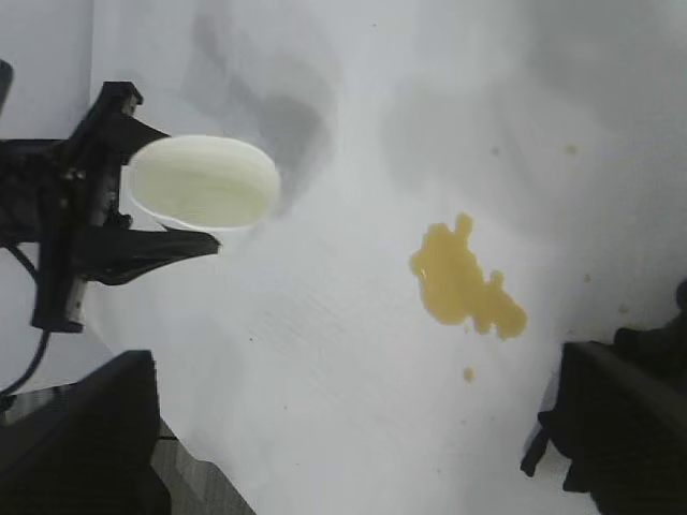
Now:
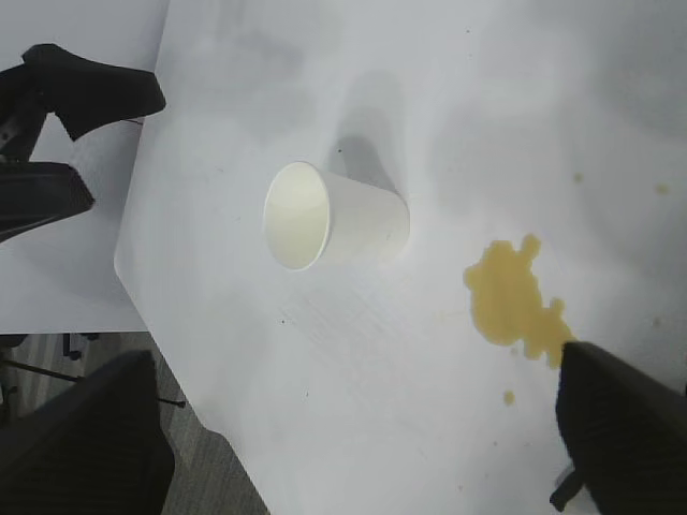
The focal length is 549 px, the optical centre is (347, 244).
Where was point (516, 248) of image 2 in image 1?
[452, 228]
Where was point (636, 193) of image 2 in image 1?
[549, 157]
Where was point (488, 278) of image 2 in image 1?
[431, 262]
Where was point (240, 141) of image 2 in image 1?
hidden
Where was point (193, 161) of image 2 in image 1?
hidden
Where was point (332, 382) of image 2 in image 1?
[305, 390]
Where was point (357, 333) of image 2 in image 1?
[321, 337]
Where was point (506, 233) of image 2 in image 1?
[440, 215]
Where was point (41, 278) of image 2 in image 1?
[11, 337]
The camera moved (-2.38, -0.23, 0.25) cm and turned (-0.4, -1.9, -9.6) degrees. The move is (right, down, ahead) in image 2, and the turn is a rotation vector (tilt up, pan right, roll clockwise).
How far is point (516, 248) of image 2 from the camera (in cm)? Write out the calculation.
In image 1: (452, 228)
Lens distortion: small
Corrected for the turn = (452, 228) rotated by (0.4, 1.9, 9.6) degrees = (472, 243)
Disparity in x = 472 - 516 = -44 px
Pixels from centre = 472 - 347 = 125 px
Depth = (focal length · move right - pixels from centre · move ahead) / disparity = (549 · (-2.38) - 125 · 0.25) / (-44) = (-1306.62 - 31.25) / (-44) = -1337.87 / (-44) = 30.4 cm
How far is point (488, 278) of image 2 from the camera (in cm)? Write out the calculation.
In image 1: (431, 262)
Lens distortion: small
Corrected for the turn = (431, 262) rotated by (0.4, 1.9, 9.6) degrees = (446, 274)
Disparity in x = 446 - 488 = -42 px
Pixels from centre = 446 - 347 = 99 px
Depth = (focal length · move right - pixels from centre · move ahead) / disparity = (549 · (-2.38) - 99 · 0.25) / (-42) = (-1306.62 - 24.75) / (-42) = -1331.37 / (-42) = 31.7 cm
